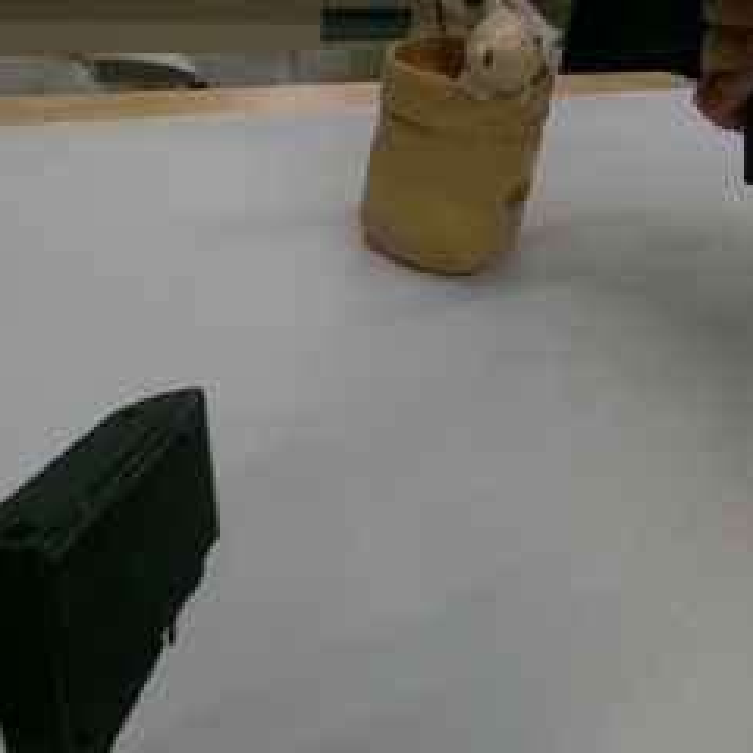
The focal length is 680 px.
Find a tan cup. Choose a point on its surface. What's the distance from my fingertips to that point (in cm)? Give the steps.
Where the fingertips would meet: pixel (491, 422), depth: about 11.4 cm
Tan cup: pixel (453, 142), depth: about 25.7 cm
Forward = object depth - fingertip depth = 25.7 - 11.4 = 14.3 cm
Right of the fingertips: about -0.2 cm
Down from the fingertips: about -9.6 cm
Total distance = sqrt(forward^2 + right^2 + down^2) = sqrt(14.3^2 + (-0.2)^2 + (-9.6)^2) = 17.2 cm
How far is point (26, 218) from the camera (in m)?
0.281
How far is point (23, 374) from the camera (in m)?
0.214
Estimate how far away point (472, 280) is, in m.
0.293
